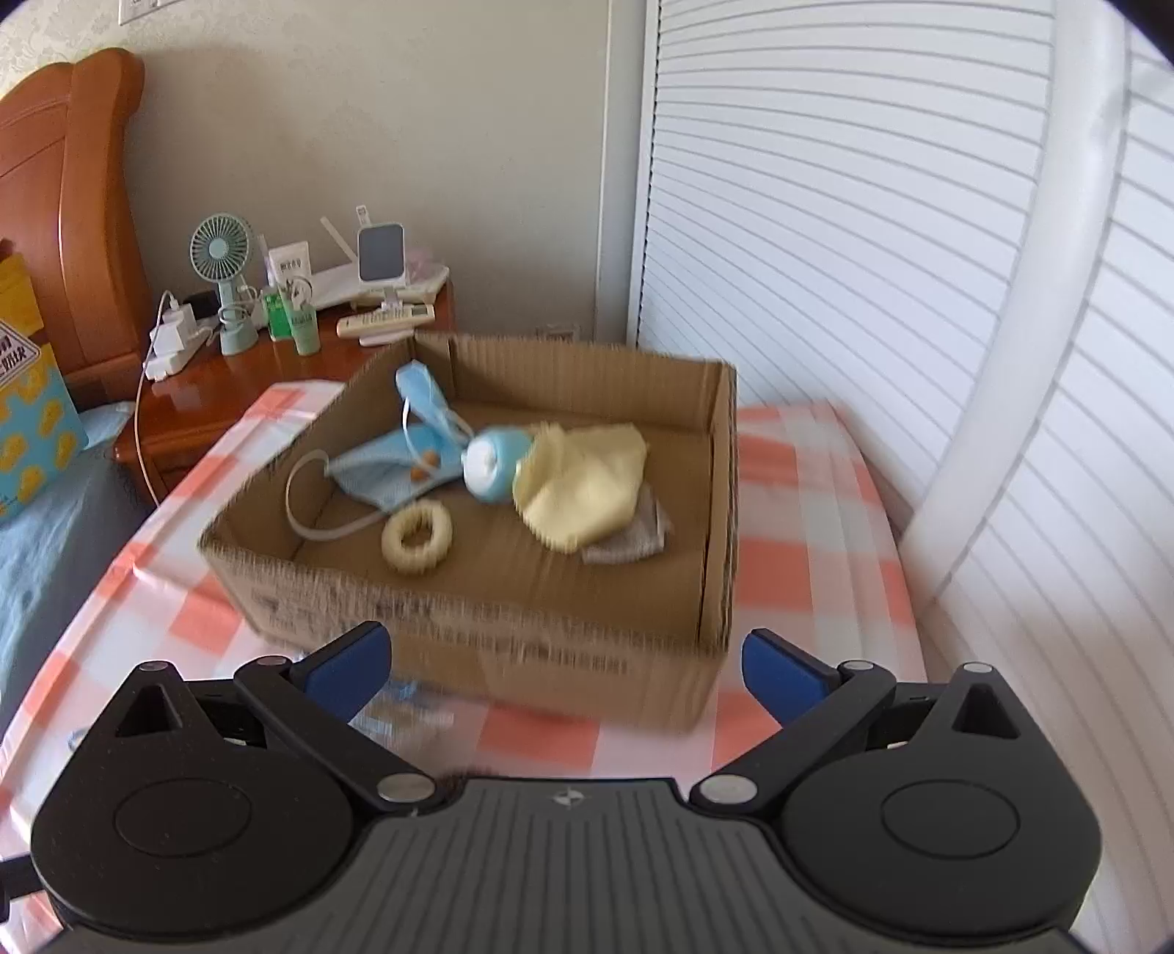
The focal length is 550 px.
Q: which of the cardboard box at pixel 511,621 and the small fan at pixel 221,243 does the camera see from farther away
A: The small fan
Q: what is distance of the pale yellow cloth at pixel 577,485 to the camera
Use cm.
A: 31.0 cm
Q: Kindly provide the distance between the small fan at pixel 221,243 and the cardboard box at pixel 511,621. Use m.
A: 0.735 m
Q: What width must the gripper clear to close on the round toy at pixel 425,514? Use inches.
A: 1.7 in
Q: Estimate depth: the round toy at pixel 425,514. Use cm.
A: 30.9 cm
